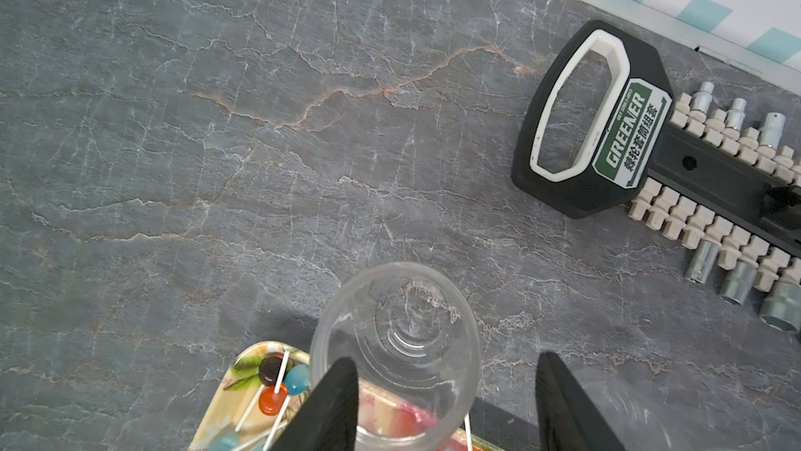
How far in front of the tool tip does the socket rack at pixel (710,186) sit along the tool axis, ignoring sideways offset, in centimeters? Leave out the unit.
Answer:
14.3
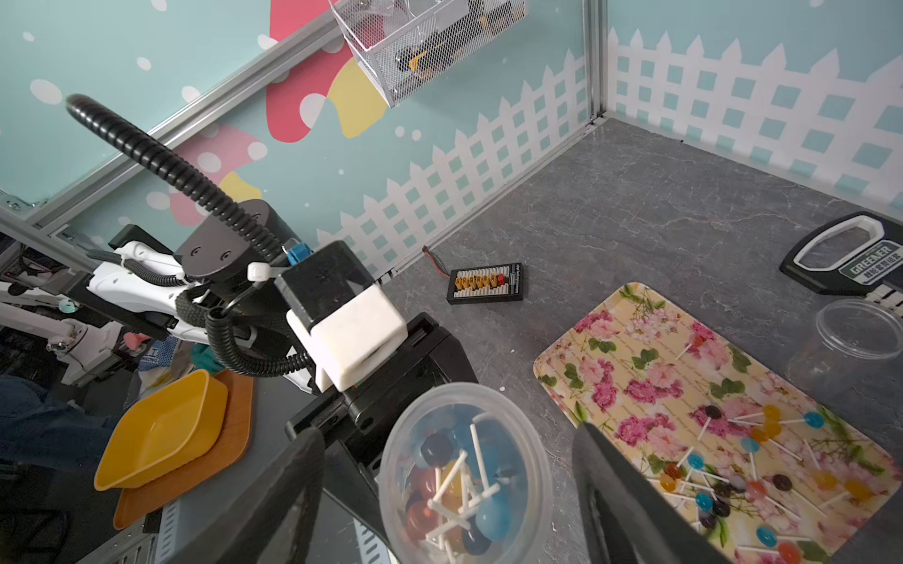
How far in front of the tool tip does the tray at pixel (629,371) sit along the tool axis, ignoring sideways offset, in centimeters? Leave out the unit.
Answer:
27.2
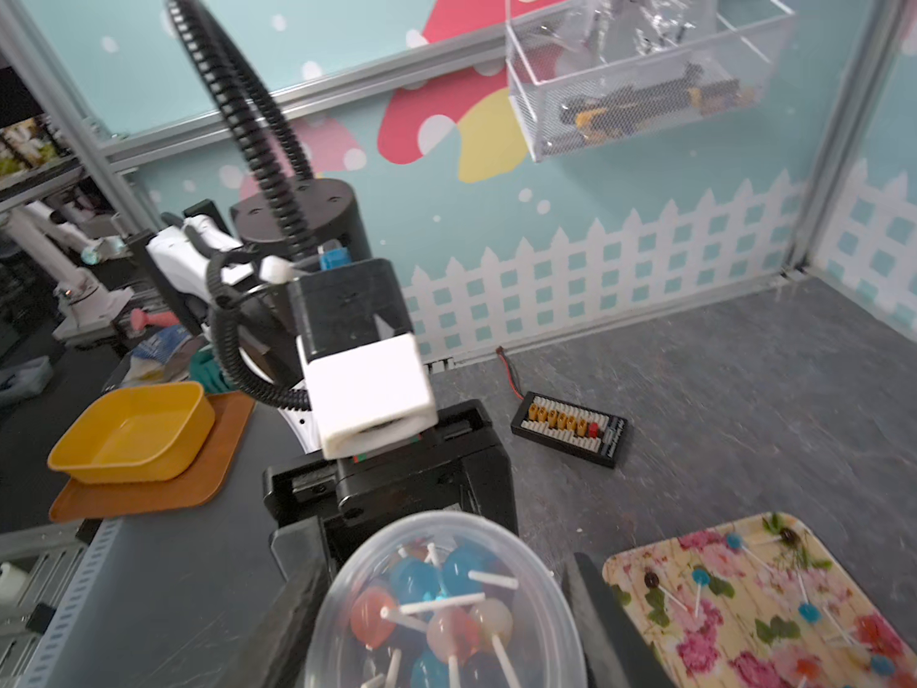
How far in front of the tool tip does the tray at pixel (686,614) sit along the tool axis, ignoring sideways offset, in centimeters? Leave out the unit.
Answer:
19.7
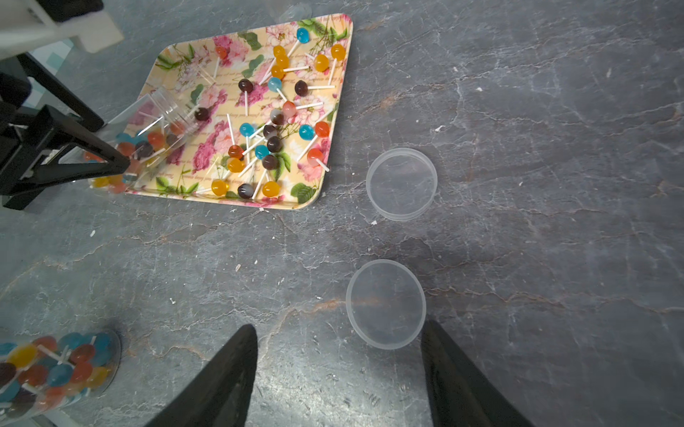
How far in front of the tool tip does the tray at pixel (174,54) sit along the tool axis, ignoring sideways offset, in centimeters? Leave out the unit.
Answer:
34.3
